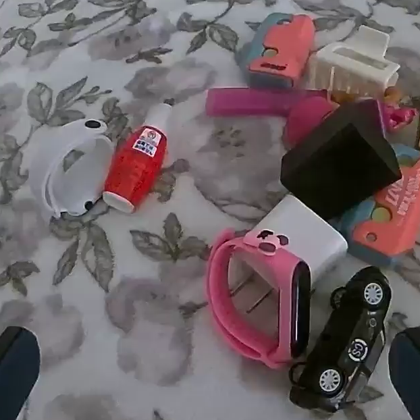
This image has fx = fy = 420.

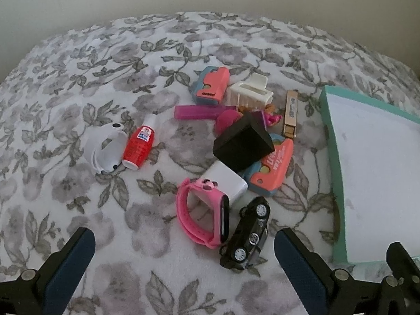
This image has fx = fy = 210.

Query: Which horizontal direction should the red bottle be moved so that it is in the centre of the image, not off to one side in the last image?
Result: Right
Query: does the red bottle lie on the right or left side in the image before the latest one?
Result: Left
